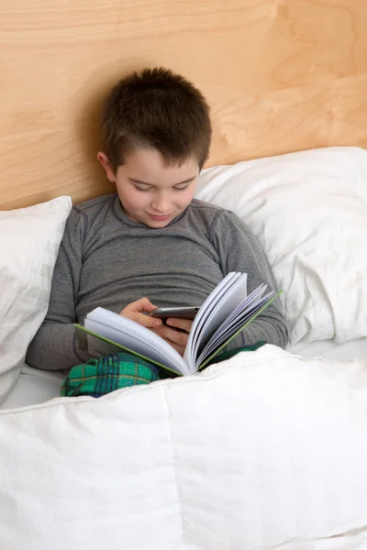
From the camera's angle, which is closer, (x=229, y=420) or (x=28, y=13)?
(x=229, y=420)

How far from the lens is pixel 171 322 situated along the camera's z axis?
1030 millimetres

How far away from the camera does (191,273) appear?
1.24 m

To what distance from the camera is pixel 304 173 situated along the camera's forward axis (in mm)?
1430

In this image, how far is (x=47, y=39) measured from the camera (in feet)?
3.79

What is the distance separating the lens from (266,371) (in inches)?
34.1

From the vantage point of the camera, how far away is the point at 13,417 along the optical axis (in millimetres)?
819

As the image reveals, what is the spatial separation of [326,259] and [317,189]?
195 mm

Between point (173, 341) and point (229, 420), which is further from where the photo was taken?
point (173, 341)

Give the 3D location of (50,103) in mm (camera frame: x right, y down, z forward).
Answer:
(-257, -334, 1207)

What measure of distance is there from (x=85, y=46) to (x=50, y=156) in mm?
224

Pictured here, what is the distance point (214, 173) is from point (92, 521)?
34.6 inches

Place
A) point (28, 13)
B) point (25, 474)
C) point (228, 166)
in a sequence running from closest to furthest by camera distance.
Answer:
point (25, 474), point (28, 13), point (228, 166)

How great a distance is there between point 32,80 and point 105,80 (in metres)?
0.16

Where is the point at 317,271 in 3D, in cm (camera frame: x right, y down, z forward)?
(27, -1, 126)

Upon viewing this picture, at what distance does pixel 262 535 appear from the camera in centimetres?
83

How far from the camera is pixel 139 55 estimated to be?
1271 mm

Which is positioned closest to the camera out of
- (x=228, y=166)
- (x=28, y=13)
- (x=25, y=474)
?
(x=25, y=474)

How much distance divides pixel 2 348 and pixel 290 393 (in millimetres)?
522

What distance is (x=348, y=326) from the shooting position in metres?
1.25

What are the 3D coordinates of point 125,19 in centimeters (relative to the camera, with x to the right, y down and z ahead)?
(-11, -50, 122)

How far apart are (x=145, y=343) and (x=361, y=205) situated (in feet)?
2.39

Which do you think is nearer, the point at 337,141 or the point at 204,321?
the point at 204,321
